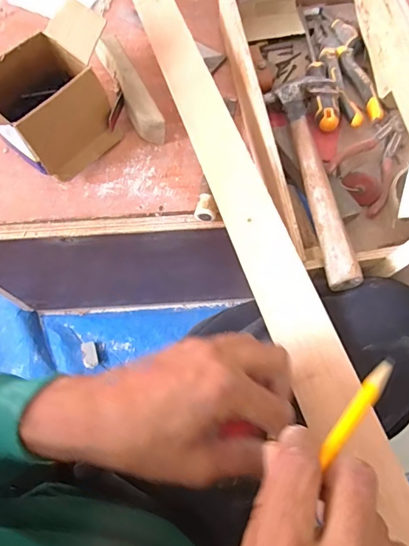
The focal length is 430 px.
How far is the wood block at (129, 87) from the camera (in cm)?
60.3
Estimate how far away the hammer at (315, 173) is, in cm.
48.5
